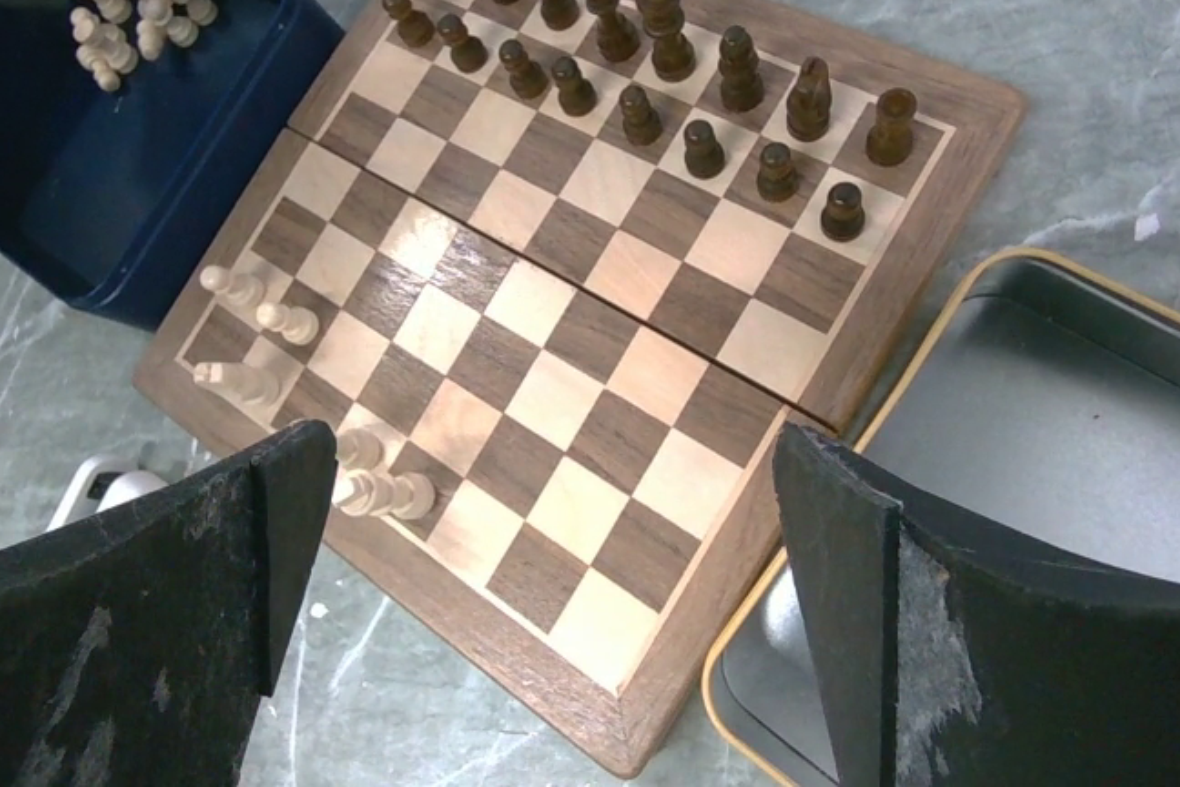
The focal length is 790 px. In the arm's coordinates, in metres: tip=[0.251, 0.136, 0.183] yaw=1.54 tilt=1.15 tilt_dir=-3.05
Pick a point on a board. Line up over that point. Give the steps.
Board: at (441, 199)
Spot straight below the gripper: (679, 500)
Error right in the picture ≈ -0.100 m
Error up in the picture ≈ 0.131 m
Picture right, in the arm's axes = (cos(yaw), sin(yaw)) = (cos(1.54), sin(1.54)) = (0.031, 1.000)
Picture up, in the arm's axes = (-sin(yaw), cos(yaw)) = (-1.000, 0.031)
Move = error right × picture right + error up × picture up = -0.100 × (0.031, 1.000) + 0.131 × (-1.000, 0.031) = (-0.134, -0.096) m
Goal = tip + move = (0.251, 0.136) + (-0.134, -0.096) = (0.117, 0.040) m
Length of the move = √((-0.134)² + (-0.096)²) = 0.165 m
Already lined up (within 0.02 m)? 0.165 ≥ 0.02, so no
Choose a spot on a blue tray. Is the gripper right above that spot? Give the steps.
Blue tray: at (93, 177)
Spot straight below the gripper: (679, 500)
Error right in the picture ≈ -0.328 m
Error up in the picture ≈ 0.184 m
Picture right, in the arm's axes = (cos(yaw), sin(yaw)) = (cos(1.54), sin(1.54)) = (0.031, 1.000)
Picture up, in the arm's axes = (-sin(yaw), cos(yaw)) = (-1.000, 0.031)
Move = error right × picture right + error up × picture up = -0.328 × (0.031, 1.000) + 0.184 × (-1.000, 0.031) = (-0.194, -0.322) m
Goal = tip + move = (0.251, 0.136) + (-0.194, -0.322) = (0.057, -0.186) m
Length of the move = √((-0.194)² + (-0.322)²) = 0.376 m
Lined up (within 0.02 m)? 0.376 ≥ 0.02, so no
